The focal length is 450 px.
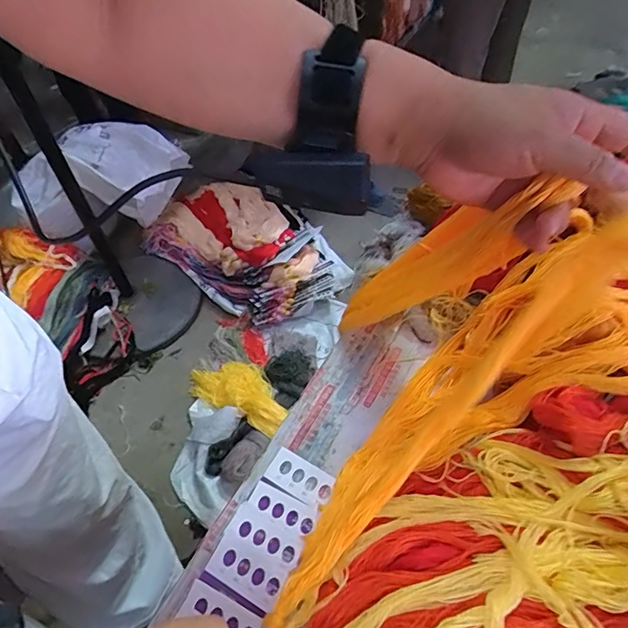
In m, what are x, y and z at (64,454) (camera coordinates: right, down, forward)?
(-0.269, 0.151, 0.490)

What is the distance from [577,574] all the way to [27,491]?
1.596 ft

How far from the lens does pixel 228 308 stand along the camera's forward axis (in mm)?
1308

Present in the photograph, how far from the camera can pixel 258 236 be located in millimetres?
1265

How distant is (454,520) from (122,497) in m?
0.481

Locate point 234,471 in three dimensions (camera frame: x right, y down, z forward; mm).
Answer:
(-168, 335, 966)

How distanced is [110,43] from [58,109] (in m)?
2.061

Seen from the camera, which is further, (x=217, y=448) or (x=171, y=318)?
(x=171, y=318)

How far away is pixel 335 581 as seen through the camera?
324 millimetres

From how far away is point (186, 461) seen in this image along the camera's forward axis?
3.459 ft

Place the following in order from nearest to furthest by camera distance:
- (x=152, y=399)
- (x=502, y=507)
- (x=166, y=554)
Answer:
1. (x=502, y=507)
2. (x=166, y=554)
3. (x=152, y=399)

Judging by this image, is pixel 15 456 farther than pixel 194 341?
No

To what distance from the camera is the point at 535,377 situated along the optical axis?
1.241ft

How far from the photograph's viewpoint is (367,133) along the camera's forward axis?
286 mm

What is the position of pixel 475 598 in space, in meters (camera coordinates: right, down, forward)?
(0.102, 0.180, 0.287)

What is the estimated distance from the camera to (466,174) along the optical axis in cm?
27.7

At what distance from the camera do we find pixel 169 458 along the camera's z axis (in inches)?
42.26

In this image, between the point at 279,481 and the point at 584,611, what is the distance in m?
0.228

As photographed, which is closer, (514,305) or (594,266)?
(594,266)

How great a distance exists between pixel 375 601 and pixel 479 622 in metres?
0.066

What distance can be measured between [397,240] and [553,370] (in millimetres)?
210

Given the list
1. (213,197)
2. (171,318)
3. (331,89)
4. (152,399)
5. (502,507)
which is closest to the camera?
(331,89)

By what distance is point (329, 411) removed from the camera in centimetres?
43.4
